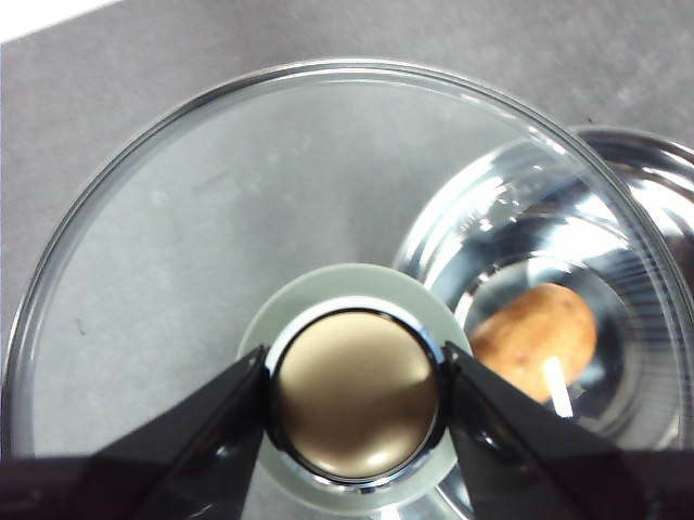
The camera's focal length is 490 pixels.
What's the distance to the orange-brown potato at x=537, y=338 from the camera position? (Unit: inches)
11.9 in.
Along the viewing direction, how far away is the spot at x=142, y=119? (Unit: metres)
0.456 m.
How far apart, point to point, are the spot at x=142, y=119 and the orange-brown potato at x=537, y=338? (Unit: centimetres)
38.7 cm.
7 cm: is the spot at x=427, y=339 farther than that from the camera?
Yes.
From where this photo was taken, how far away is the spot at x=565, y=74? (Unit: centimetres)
44.8 cm.
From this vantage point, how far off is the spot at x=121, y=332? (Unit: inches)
16.2 in.
